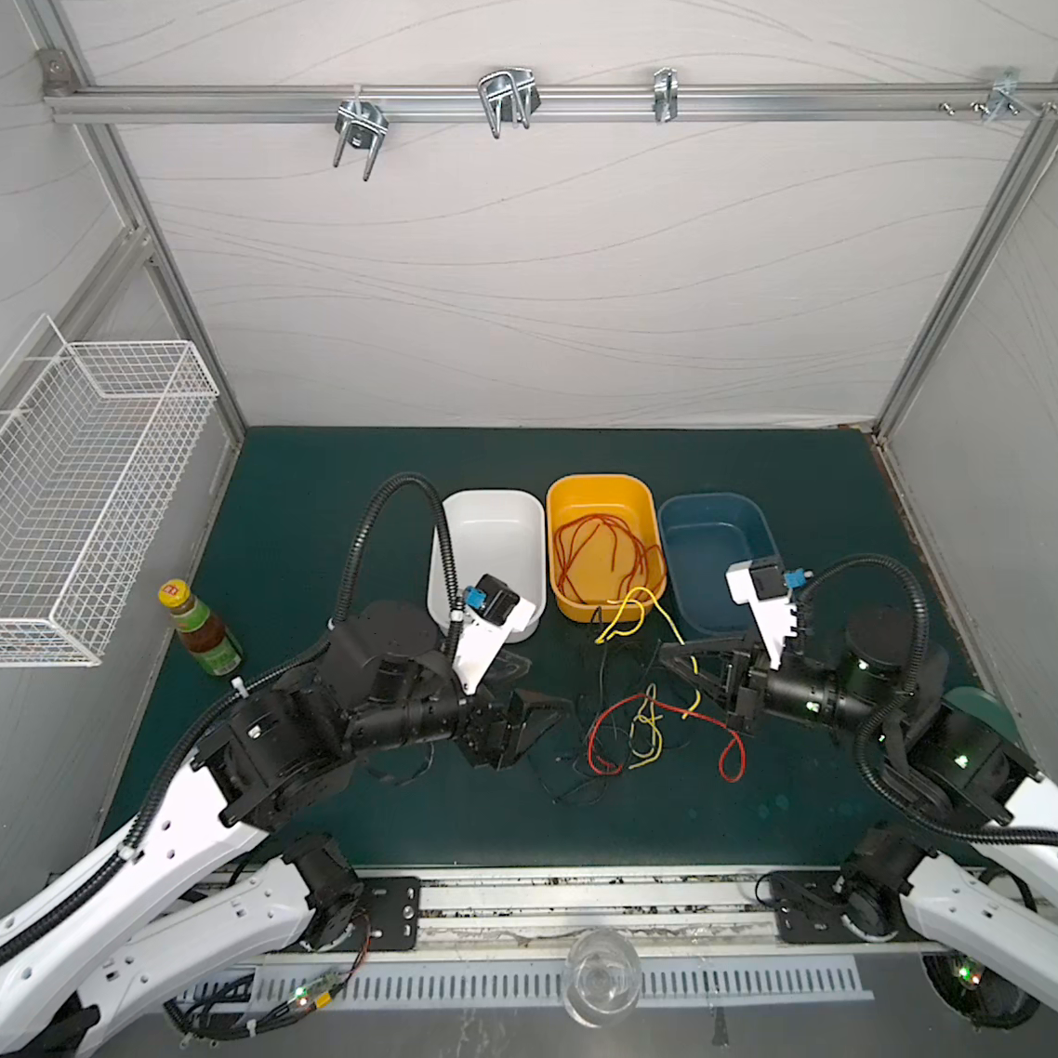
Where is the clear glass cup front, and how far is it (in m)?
(601, 981), 0.646 m
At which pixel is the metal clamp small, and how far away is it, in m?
(664, 97), 0.803 m
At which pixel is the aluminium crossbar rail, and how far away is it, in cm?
(478, 100), 68.5 cm
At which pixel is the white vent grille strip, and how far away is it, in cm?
(300, 988), 69.3 cm
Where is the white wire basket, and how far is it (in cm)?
(29, 528), 69.7 cm
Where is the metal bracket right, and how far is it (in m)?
(1002, 95), 0.783 m
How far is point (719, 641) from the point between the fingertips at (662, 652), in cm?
5.7
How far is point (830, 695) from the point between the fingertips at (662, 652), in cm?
15.4
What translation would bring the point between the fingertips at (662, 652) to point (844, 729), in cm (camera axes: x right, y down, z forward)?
13.6, 4.3, -9.0
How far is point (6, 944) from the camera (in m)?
0.400
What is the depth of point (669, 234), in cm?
97.2
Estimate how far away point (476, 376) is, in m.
1.167
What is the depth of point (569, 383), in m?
1.164
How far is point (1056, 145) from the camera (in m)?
0.868
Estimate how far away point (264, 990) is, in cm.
70.6
